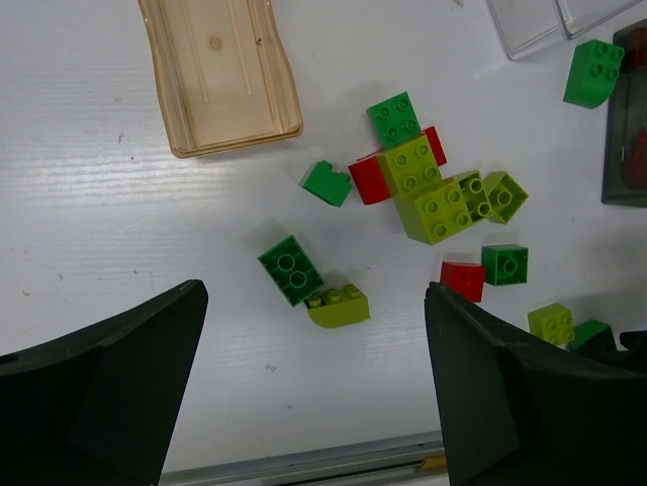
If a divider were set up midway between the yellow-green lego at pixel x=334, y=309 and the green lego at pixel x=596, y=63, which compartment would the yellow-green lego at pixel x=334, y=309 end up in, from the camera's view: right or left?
left
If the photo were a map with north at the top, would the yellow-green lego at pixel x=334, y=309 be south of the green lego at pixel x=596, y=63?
yes
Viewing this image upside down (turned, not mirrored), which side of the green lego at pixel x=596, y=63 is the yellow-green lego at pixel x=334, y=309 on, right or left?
right
